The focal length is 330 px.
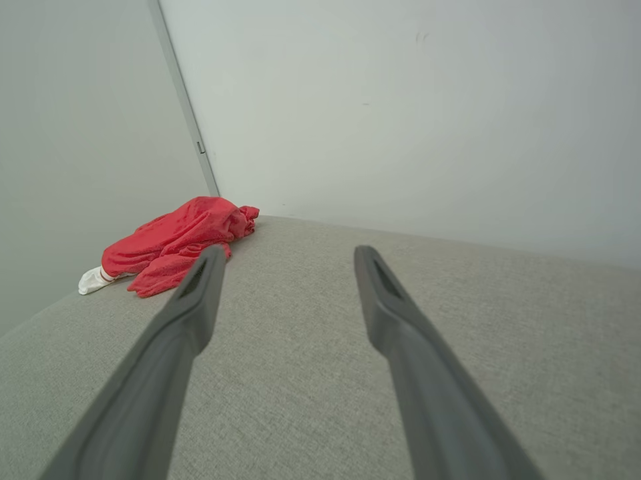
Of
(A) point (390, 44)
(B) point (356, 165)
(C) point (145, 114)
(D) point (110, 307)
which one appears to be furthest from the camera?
(C) point (145, 114)

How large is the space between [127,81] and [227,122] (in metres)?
0.263

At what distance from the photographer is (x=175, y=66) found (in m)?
0.847

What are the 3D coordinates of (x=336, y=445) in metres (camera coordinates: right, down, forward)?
(0.010, 0.130, 0.206)

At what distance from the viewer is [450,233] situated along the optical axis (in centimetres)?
62.2

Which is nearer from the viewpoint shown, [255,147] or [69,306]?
[69,306]

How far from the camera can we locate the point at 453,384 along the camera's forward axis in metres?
0.064

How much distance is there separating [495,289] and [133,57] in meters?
0.915

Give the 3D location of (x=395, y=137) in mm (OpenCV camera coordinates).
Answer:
(134, -188, 603)

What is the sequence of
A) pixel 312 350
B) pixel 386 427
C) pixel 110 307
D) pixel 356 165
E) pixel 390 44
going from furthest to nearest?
pixel 356 165 > pixel 390 44 > pixel 110 307 > pixel 312 350 > pixel 386 427

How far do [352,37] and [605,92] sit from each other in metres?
0.372

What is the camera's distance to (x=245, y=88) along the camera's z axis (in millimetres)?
755

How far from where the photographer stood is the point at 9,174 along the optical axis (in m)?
0.593

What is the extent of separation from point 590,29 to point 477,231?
1.013 feet

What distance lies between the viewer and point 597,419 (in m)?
0.201

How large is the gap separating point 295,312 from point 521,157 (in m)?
0.419

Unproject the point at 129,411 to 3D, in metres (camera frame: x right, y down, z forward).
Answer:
(-0.034, 0.031, 0.055)

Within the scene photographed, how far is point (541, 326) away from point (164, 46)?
99.2 cm

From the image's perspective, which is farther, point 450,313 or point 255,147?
point 255,147

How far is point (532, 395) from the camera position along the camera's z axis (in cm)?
22.0

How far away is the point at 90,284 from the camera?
1.484 feet

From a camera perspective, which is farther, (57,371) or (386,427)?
(57,371)

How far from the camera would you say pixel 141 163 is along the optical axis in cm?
80.9
